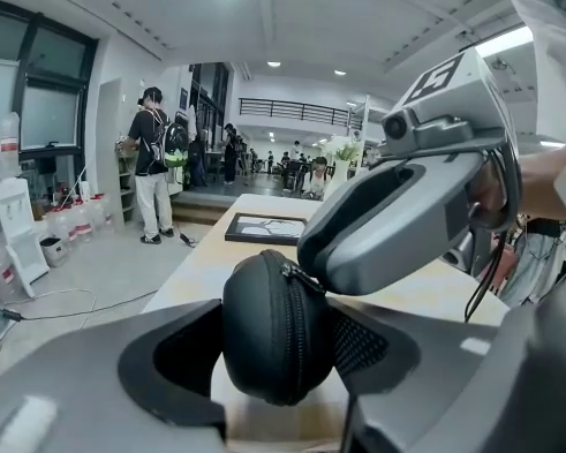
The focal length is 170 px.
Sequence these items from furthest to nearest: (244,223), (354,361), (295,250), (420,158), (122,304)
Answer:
1. (122,304)
2. (244,223)
3. (295,250)
4. (420,158)
5. (354,361)

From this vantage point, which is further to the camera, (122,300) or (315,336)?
(122,300)

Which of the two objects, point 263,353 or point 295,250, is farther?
point 295,250

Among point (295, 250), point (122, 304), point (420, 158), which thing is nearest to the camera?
point (420, 158)

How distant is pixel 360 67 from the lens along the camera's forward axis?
6.901ft

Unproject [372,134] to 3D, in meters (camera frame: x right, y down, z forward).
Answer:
(1.500, -1.495, 2.486)

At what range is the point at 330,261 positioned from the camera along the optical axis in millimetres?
71

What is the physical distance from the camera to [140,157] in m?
1.31

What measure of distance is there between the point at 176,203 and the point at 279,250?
9.050ft

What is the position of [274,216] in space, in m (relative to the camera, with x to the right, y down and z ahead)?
(-0.024, -0.031, 0.511)

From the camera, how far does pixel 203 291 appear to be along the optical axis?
0.21 metres

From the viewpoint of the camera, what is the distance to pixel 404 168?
10.0 cm

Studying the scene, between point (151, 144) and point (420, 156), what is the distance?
194.5 cm

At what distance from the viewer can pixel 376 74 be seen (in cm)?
214.8

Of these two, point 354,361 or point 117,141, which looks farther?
point 117,141

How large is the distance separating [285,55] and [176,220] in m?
3.07

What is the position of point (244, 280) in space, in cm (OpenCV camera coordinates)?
(-2.2, 3.2, 9.9)

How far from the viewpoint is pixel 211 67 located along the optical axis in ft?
11.62

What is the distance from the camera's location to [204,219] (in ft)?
7.58

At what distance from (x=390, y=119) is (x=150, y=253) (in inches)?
76.84

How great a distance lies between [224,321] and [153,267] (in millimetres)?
1627

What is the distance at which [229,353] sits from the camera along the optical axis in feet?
0.29

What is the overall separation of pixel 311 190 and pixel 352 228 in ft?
8.78
